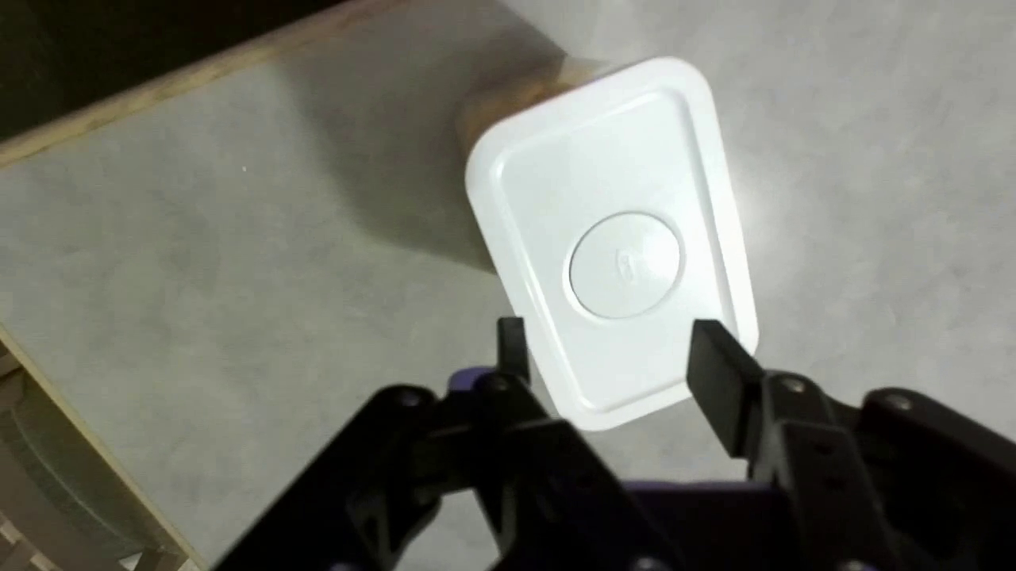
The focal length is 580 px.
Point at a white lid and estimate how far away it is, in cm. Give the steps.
Position in the image: (598, 179)
Opposite edges: (507, 292), (734, 202)
Span in pixels = sqrt((734 - 507)**2 + (292 - 202)**2) = 244 px
Physical span ~ 10.5 cm
Distance from the camera = focal length * physical span / span in pixels = 580 * 10.5 / 244 = 25.0 cm
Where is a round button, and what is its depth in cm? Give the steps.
Position in the image: (625, 260)
Opposite edges: (584, 306), (665, 224)
Span in pixels = sqrt((665 - 584)**2 + (306 - 224)**2) = 115 px
Physical span ~ 4.9 cm
Distance from the camera = focal length * physical span / span in pixels = 580 * 4.9 / 115 = 24.7 cm
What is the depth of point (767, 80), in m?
0.400
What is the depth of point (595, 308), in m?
0.258
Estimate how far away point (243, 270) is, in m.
0.405
